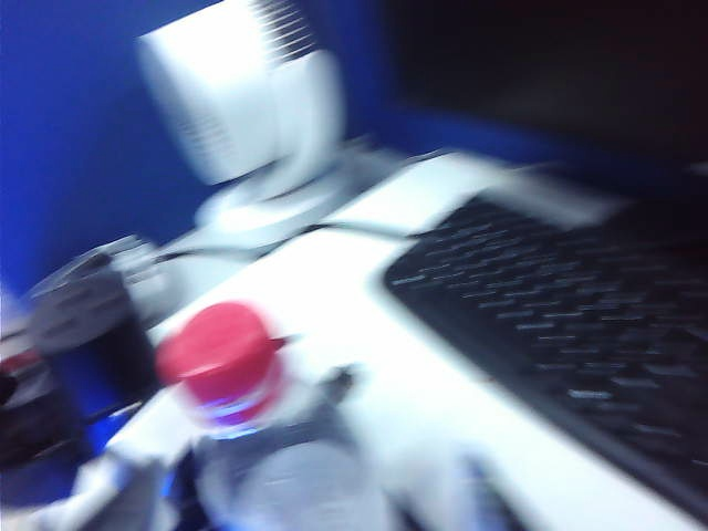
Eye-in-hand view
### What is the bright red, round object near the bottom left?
A bottle cap

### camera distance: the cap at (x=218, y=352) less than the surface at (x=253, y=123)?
Yes.

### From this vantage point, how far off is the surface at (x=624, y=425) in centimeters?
30

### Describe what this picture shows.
A blurry, tilted view of a white desk with a black keyboard, a red-capped bottle, a white device on a round base and some dark containers, in front of a blue background.

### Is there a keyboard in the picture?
Yes, there is a black keyboard on the right side.

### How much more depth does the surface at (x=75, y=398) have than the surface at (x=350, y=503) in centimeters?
9

